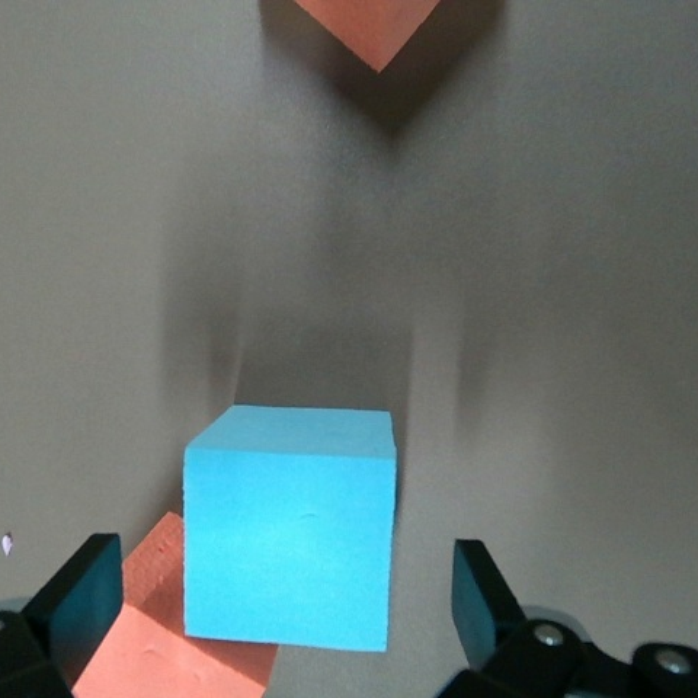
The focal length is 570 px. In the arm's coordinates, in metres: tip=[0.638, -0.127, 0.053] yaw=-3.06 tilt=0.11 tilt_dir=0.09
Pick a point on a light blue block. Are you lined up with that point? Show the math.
Light blue block: pixel (290, 546)
Spot straight below the gripper: (287, 568)
Offset right in the image ~ 0.000 m
Offset up in the image ~ 0.006 m
Image right, in the arm's axes = (cos(yaw), sin(yaw)) = (cos(-3.06), sin(-3.06)) = (-0.997, -0.082)
Image up, in the arm's axes = (-sin(yaw), cos(yaw)) = (0.082, -0.997)
Move = offset right * image right + offset up * image up = 0.000 * (-0.997, -0.082) + 0.006 * (0.082, -0.997) = (0.000, -0.006) m
New position = tip + move = (0.638, -0.127) + (0.000, -0.006) = (0.638, -0.133) m
Distance to move = sqrt(0.000**2 + (-0.006)**2) = 0.006 m
Lined up (within 0.02 m)? 0.006 < 0.02, so yes
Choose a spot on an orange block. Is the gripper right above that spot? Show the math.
Orange block: pixel (166, 642)
Spot straight below the gripper: (287, 568)
Offset right in the image ~ -0.039 m
Offset up in the image ~ -0.026 m
Image right, in the arm's axes = (cos(yaw), sin(yaw)) = (cos(-3.06), sin(-3.06)) = (-0.997, -0.082)
Image up, in the arm's axes = (-sin(yaw), cos(yaw)) = (0.082, -0.997)
Move = offset right * image right + offset up * image up = -0.039 * (-0.997, -0.082) + (-0.026) * (0.082, -0.997) = (0.037, 0.029) m
New position = tip + move = (0.638, -0.127) + (0.037, 0.029) = (0.675, -0.098) m
Distance to move = sqrt(0.037**2 + 0.029**2) = 0.047 m
Lined up (within 0.02 m)? 0.047 >= 0.02, so no
